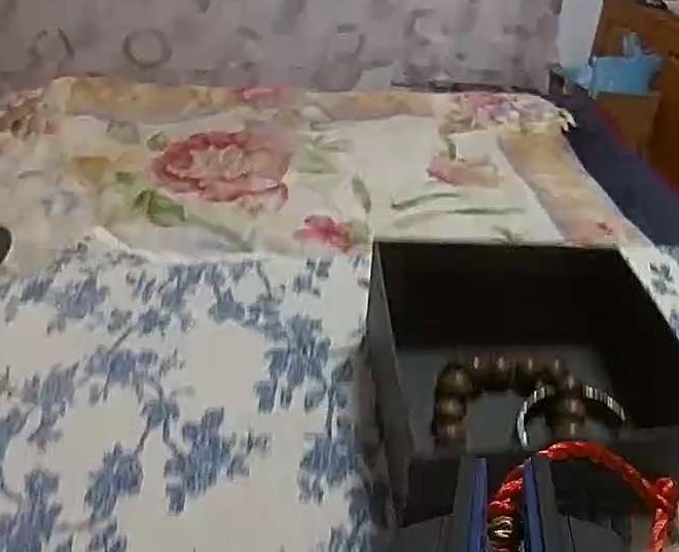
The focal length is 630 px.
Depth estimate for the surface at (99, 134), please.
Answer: ~1.162 m
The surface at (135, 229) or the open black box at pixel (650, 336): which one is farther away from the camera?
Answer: The surface at (135, 229)
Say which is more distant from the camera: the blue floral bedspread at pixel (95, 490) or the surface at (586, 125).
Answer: The surface at (586, 125)
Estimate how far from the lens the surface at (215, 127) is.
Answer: ~1.247 m
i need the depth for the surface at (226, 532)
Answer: ~0.232 m
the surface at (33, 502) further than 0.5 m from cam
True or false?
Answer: False
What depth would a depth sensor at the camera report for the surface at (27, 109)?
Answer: ~1.161 m
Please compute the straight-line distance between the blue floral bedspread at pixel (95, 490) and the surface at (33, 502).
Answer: ~0.030 m
